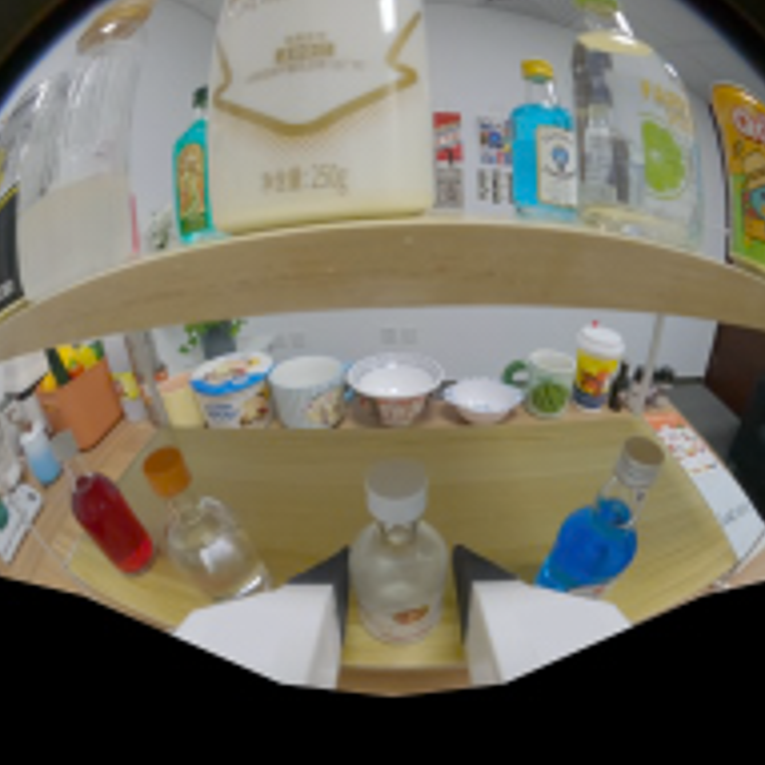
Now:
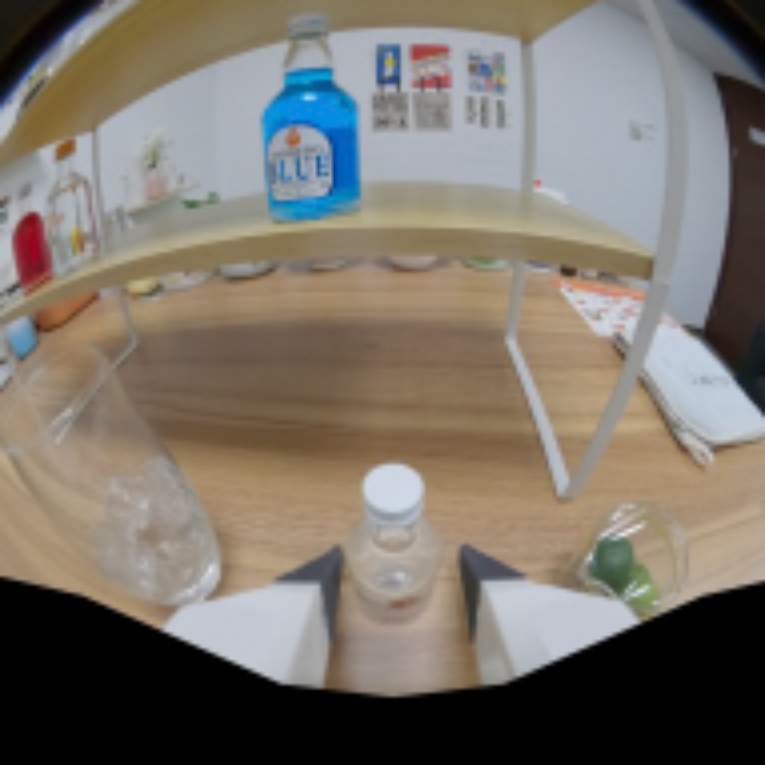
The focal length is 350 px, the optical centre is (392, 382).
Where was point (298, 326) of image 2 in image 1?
hidden
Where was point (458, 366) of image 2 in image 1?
hidden
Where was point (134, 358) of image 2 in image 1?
hidden
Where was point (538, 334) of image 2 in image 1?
hidden
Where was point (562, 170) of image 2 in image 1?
hidden
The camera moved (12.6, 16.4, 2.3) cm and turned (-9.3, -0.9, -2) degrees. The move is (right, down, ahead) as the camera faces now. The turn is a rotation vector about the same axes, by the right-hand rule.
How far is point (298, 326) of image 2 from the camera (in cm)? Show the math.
In image 1: hidden, so can't triangulate
Estimated depth ≈ 39.4 cm
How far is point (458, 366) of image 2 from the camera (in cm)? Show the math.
In image 1: hidden, so can't triangulate
Estimated depth ≈ 32.2 cm
